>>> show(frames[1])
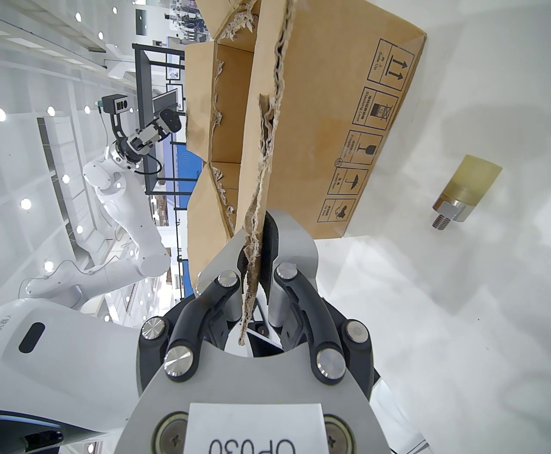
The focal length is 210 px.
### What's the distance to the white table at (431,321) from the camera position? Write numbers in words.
eighteen centimetres

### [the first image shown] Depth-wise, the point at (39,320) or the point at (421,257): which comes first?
the point at (421,257)

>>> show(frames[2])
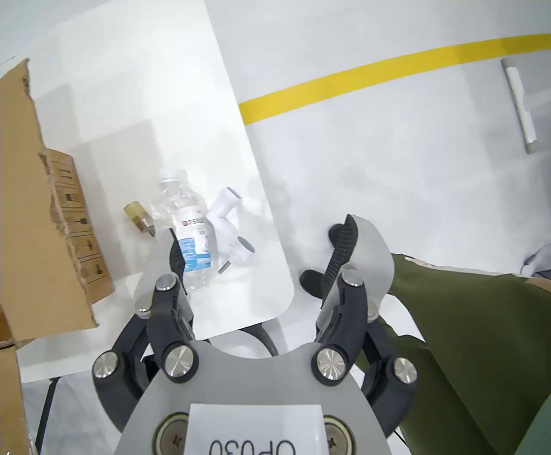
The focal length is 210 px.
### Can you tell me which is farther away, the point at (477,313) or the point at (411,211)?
the point at (411,211)

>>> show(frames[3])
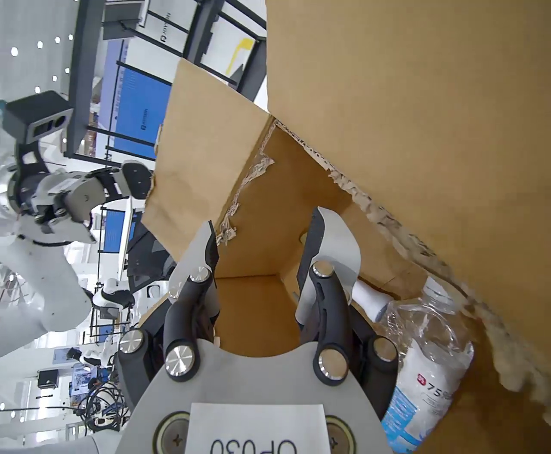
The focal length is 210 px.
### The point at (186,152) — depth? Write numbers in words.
twenty-one centimetres

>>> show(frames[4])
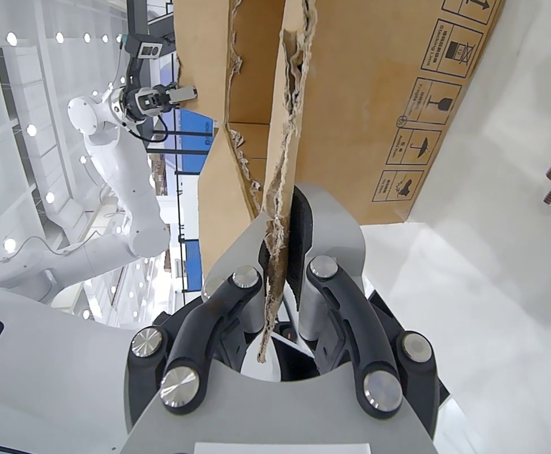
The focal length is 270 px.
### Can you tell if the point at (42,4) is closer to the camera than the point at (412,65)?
nope

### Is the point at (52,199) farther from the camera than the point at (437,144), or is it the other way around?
the point at (52,199)

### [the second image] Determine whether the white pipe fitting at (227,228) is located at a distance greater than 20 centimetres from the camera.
yep

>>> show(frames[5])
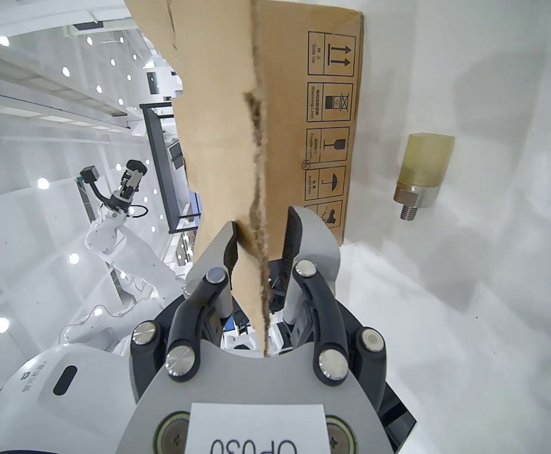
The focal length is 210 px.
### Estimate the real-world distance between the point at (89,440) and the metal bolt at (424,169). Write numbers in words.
sixty-three centimetres

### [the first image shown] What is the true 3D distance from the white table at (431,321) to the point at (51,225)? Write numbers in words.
five hundred eighty-nine centimetres

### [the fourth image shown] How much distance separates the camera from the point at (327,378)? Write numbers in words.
six centimetres

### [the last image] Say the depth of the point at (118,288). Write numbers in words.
five hundred four centimetres

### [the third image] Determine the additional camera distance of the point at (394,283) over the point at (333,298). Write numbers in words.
fourteen centimetres

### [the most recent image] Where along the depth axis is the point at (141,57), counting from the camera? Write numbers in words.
four hundred ninety-six centimetres

